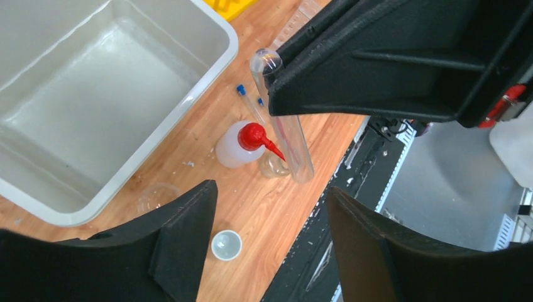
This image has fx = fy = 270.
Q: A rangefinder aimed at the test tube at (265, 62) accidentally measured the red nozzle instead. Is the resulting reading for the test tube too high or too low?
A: Too high
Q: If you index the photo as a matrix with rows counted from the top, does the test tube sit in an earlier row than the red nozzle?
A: Yes
